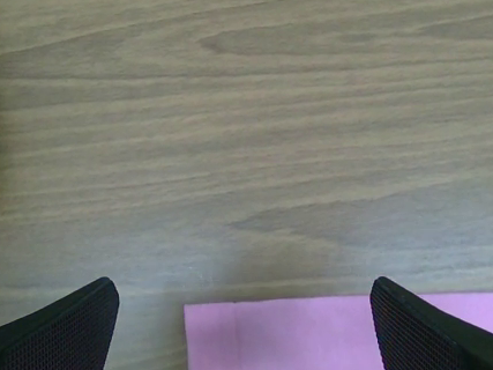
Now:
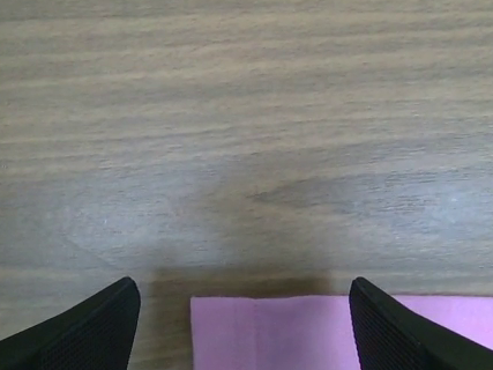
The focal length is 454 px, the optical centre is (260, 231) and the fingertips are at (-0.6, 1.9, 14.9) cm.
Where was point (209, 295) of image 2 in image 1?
[200, 303]
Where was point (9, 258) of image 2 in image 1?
[42, 281]
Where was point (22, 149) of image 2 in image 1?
[53, 197]
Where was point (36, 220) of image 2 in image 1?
[62, 250]
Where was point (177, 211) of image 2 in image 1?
[172, 238]
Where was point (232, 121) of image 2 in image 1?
[211, 170]
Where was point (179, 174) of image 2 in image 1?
[173, 210]
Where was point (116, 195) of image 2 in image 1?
[125, 229]
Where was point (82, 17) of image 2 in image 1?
[99, 100]
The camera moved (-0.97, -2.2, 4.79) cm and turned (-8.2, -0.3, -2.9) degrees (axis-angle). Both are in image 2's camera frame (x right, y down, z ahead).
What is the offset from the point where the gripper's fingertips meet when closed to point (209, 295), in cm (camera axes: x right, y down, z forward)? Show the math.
Same point in image 1: (200, 303)
Lens distortion: small
Corrected for the turn = (200, 303) rotated by (8.2, 0.3, 2.9) degrees = (201, 234)
Shift in y = 234 - 295 = -61 px
Pixels from centre = 234 - 231 = 3 px
Depth = (focal length * move down - pixels from centre * move ahead) / shift = (454 * (-2.2) - 3 * 4.79) / (-61) = (-998.8 - 14.37) / (-61) = -1013.17 / (-61) = 16.6 cm
Right of the camera = (x - centre x) * depth / focal length = (209 - 260) * 16.6 / 454 = -1.9 cm
Down from the camera = (y - centre y) * depth / focal length = (295 - 231) * 16.6 / 454 = 2.3 cm
From the fingertips = (right, down, depth) - fingertips = (-1.9, 2.3, 16.6) - (-0.6, 1.9, 14.9) = (-1.3, 0.4, 1.7) cm
Between the fingers? maybe
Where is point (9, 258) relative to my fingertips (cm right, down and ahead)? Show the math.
Same point in image 1: (42, 281)
Lens distortion: small
Corrected for the turn = (42, 281) rotated by (8.2, 0.3, 2.9) degrees = (45, 205)
Shift in y = 205 - 258 = -53 px
Pixels from centre = 205 - 231 = -26 px
Depth = (focal length * move down - pixels from centre * move ahead) / shift = (454 * (-2.2) - (-26) * 4.79) / (-53) = (-998.8 - (-124.54)) / (-53) = -874.26 / (-53) = 16.5 cm
Right of the camera = (x - centre x) * depth / focal length = (9 - 260) * 16.5 / 454 = -9.1 cm
Down from the camera = (y - centre y) * depth / focal length = (258 - 231) * 16.5 / 454 = 1.0 cm
From the fingertips = (right, down, depth) - fingertips = (-9.1, 1.0, 16.5) - (-0.6, 1.9, 14.9) = (-8.5, -0.9, 1.6) cm
Between the fingers? no
